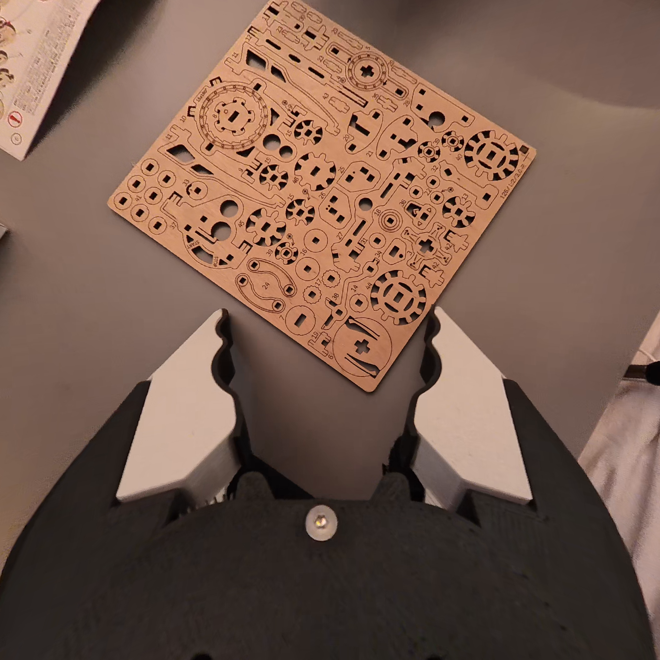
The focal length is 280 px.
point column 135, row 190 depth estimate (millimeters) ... 156
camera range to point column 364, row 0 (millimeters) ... 168
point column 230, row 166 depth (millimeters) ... 157
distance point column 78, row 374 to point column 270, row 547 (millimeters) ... 161
